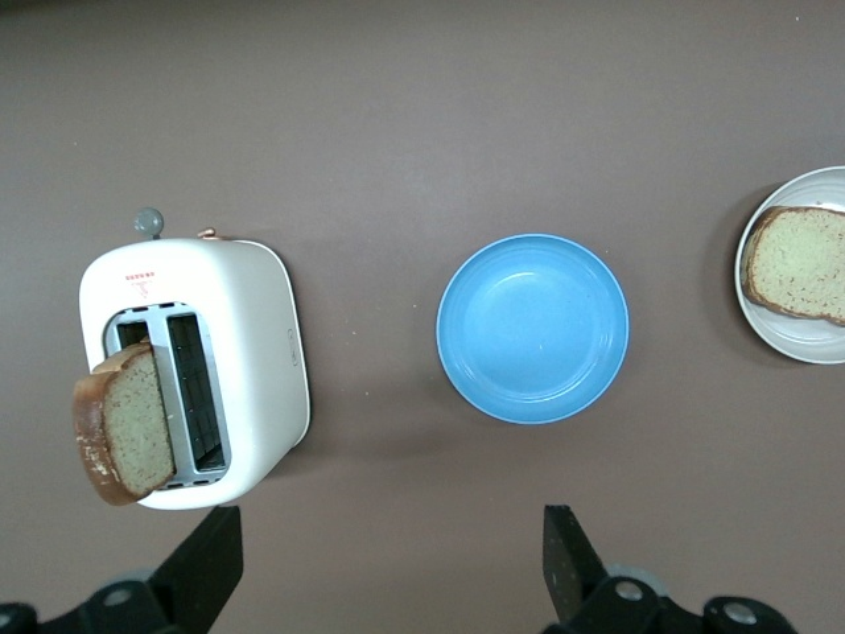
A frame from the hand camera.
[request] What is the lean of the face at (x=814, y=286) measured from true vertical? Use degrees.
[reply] 81°
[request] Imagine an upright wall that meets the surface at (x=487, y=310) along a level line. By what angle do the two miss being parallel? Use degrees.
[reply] 88°
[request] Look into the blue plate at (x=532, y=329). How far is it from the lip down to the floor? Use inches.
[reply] 0.7 inches
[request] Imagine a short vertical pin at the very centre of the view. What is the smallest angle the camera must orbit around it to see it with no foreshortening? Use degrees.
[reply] 84°
